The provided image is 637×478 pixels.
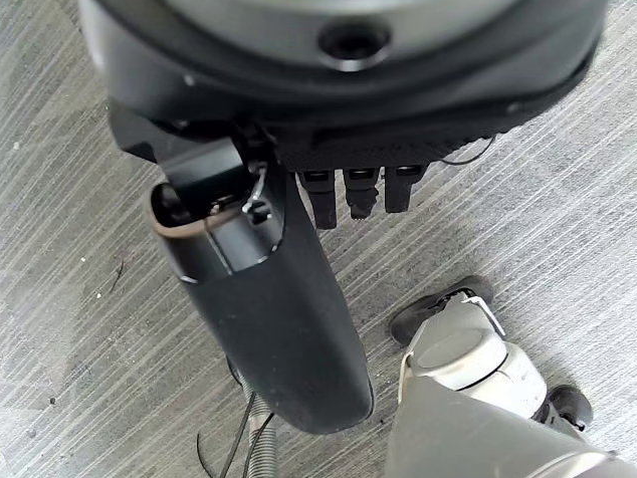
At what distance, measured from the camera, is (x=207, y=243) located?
0.062 metres

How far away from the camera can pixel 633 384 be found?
45.9 cm

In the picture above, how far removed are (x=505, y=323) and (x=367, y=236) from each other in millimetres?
274

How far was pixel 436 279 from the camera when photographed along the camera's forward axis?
1.756 ft

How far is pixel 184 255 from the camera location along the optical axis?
0.063 m

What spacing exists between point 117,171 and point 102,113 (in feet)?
0.462

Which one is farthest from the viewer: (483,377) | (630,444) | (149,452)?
(149,452)

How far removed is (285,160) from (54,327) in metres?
0.951

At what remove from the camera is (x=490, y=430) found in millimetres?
169

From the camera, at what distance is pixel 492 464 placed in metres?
0.143

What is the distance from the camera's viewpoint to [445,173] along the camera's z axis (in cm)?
53.7

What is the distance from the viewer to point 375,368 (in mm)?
556

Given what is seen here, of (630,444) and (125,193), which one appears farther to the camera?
(125,193)

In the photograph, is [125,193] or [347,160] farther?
[125,193]

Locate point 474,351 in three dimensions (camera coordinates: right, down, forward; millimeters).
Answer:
(135, 98, 259)

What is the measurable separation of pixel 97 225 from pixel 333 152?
0.824 meters

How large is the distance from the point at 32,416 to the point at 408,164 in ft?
3.659

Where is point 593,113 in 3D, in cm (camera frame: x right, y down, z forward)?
(43.8, -19.9, 48.7)

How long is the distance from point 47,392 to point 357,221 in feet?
2.860

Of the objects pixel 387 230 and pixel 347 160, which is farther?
pixel 387 230

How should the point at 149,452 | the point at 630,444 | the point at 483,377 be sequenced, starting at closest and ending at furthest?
1. the point at 483,377
2. the point at 630,444
3. the point at 149,452

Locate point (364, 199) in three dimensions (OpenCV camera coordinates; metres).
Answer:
(0.020, -0.017, 0.132)

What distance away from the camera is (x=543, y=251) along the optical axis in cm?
49.8
